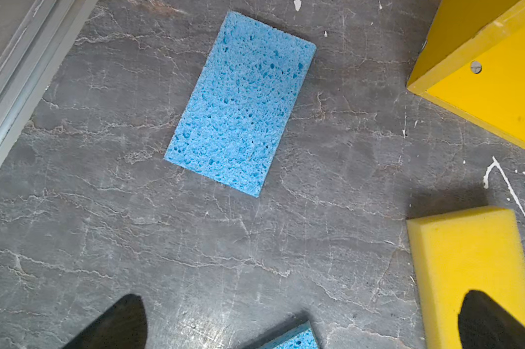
Input: If this picture were projected onto a screen, which side would the yellow sponge @ <465, 245> be on for the audience in front: right or left?
a. left
b. right
Output: b
Input: Sorting the yellow sponge @ <465, 245> and the blue sponge @ <234, 119> by pixel row counted from the top, largest first, which ends up first in the list: the yellow sponge @ <465, 245> or the blue sponge @ <234, 119>?
a. the yellow sponge
b. the blue sponge
Output: a
Input: Working left-to-right across the frame, which of the yellow sponge @ <465, 245> and the blue sponge @ <234, 119> gets handled last, the yellow sponge @ <465, 245> or the blue sponge @ <234, 119>?
a. the yellow sponge
b. the blue sponge
Output: a
